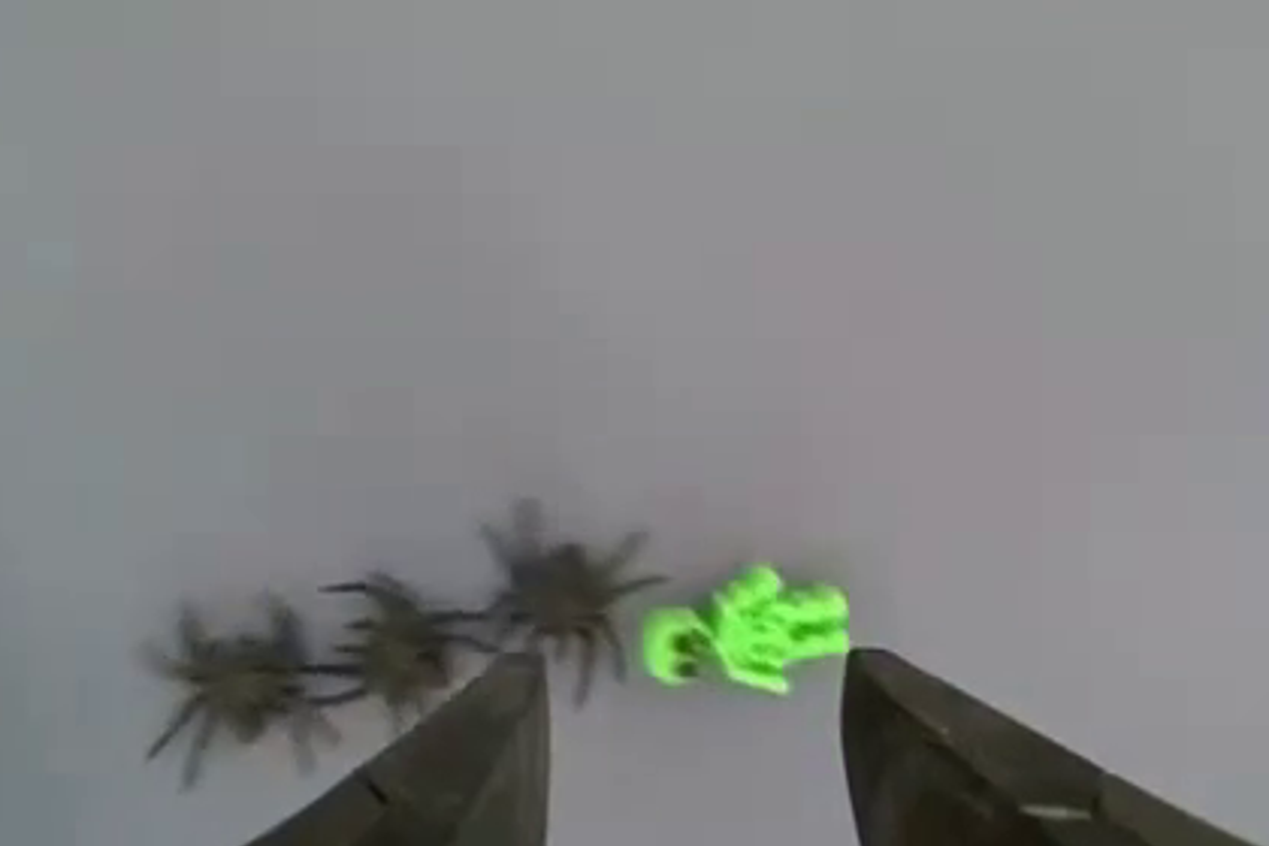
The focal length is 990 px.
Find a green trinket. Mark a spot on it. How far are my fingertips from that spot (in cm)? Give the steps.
Where the fingertips would meet: pixel (700, 710), depth ≈ 10.9 cm
Green trinket: pixel (750, 632), depth ≈ 16.5 cm
Ahead = object depth - fingertip depth = 16.5 - 10.9 = 5.6 cm
Right of the fingertips ≈ 1.4 cm
Down from the fingertips ≈ -0.3 cm
Total distance = sqrt(ahead^2 + right^2 + down^2) = sqrt(5.6^2 + 1.4^2 + (-0.3)^2) = 5.8 cm
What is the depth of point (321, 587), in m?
0.16
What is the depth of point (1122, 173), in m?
0.16
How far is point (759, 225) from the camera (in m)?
0.16
